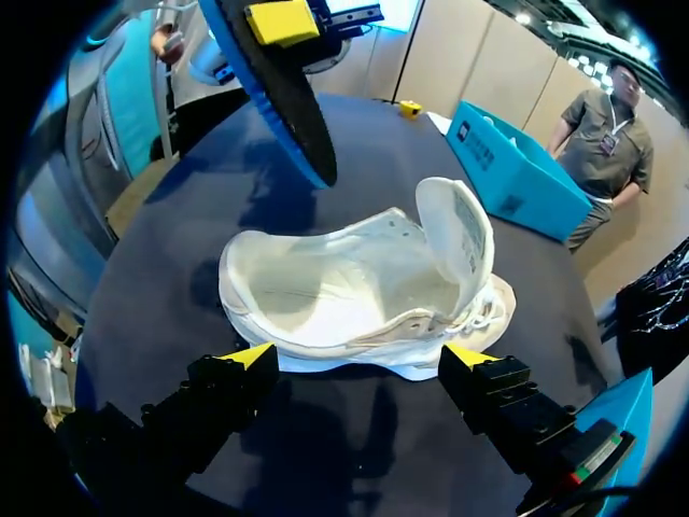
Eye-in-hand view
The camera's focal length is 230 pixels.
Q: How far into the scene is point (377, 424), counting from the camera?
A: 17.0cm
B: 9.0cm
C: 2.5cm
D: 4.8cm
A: A
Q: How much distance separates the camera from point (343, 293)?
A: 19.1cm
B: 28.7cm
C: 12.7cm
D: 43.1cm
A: A
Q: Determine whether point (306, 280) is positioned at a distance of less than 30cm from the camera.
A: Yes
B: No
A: A
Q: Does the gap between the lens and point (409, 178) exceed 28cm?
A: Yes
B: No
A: A
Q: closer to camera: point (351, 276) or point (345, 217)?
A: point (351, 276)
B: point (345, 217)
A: A
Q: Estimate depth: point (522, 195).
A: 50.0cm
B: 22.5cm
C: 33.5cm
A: C
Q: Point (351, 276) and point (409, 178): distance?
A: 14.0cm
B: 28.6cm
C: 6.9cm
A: B
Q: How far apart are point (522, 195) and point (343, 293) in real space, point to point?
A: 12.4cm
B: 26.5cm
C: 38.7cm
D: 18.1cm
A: C
